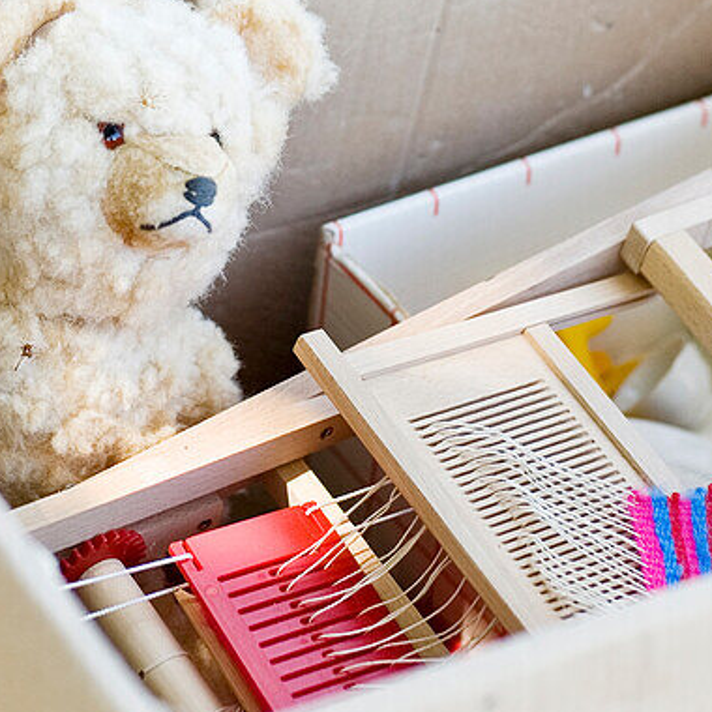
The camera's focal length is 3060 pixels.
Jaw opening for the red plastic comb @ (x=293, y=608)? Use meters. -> 0.07 meters
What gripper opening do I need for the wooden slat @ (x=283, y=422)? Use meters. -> 0.03 meters
